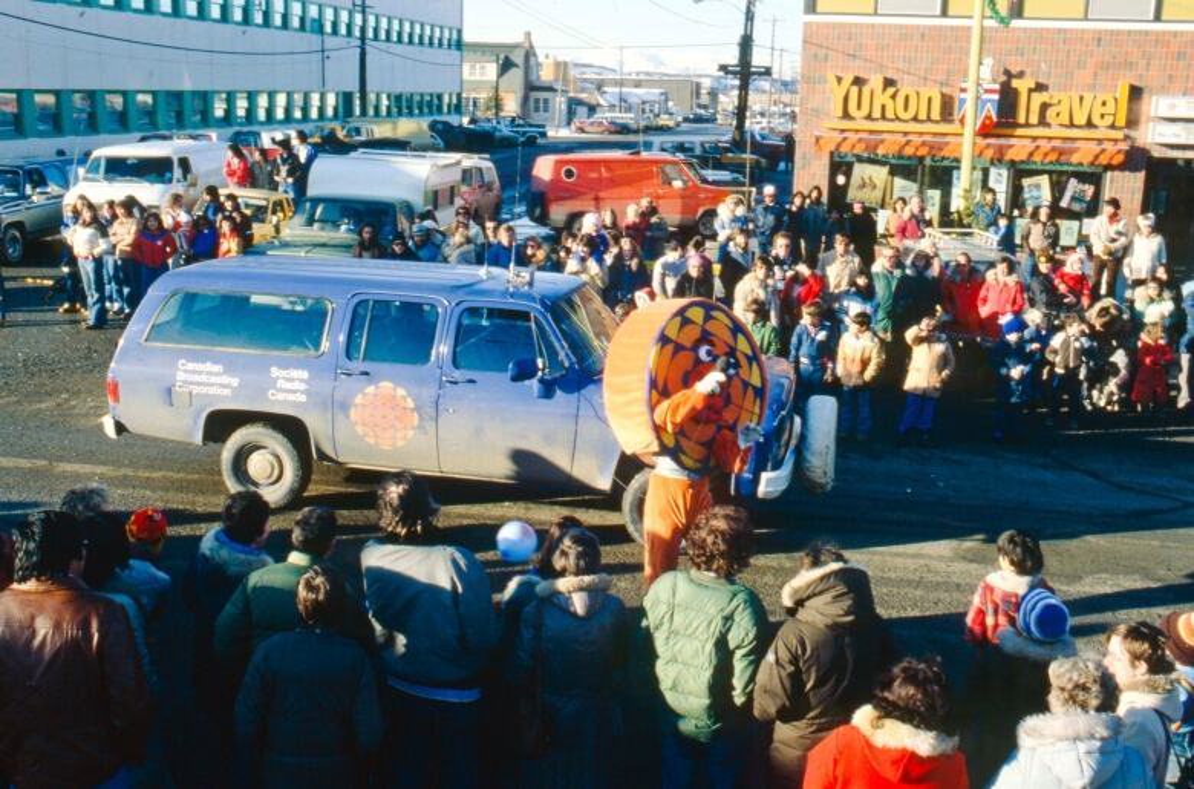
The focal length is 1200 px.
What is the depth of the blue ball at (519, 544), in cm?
616.0
